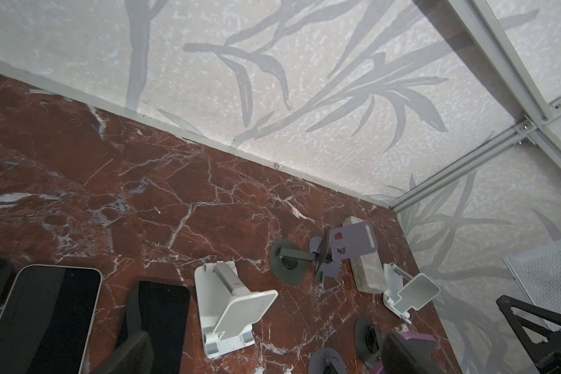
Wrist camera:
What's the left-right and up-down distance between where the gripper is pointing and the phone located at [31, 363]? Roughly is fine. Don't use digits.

Twenty-one centimetres left, twelve centimetres down

